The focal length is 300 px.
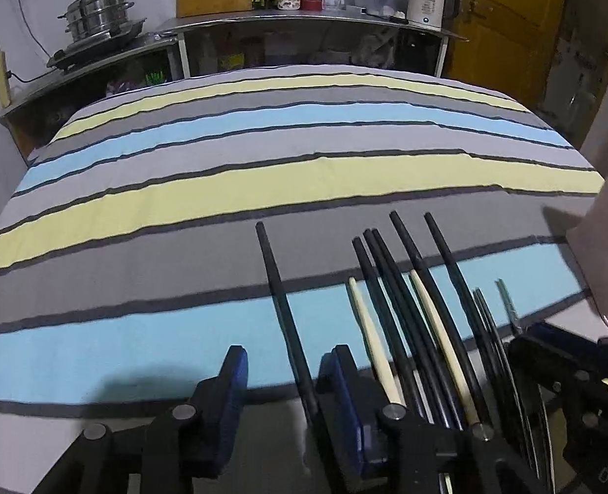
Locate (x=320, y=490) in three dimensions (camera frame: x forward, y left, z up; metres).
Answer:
(0.087, -0.008, -0.091)

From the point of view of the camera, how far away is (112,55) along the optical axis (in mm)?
680

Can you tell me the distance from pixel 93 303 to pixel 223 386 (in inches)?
3.99

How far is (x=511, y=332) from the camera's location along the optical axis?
13.0 cm

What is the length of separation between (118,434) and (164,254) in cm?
11.0

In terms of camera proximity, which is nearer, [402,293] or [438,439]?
[438,439]

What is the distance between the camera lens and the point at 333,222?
17.4 centimetres

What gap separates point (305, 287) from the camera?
0.145m

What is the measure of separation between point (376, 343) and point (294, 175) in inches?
4.88

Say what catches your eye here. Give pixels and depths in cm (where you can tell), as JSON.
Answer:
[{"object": "kettle", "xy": [430, 3]}, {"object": "yellow door", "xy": [511, 6]}, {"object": "metal counter", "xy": [327, 15]}, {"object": "steamer pot", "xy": [100, 12]}, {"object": "striped cloth", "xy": [245, 188], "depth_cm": 19.1}]

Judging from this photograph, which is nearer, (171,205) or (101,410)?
(101,410)

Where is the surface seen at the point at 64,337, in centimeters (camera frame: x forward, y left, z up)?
(11.7, 12.6, -4.5)

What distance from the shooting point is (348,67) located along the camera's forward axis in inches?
15.21

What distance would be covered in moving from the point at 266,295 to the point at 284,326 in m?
0.018

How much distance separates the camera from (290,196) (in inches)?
7.35

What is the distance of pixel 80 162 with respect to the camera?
0.222 m

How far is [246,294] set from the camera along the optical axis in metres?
0.141

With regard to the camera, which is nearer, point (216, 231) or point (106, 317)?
point (106, 317)
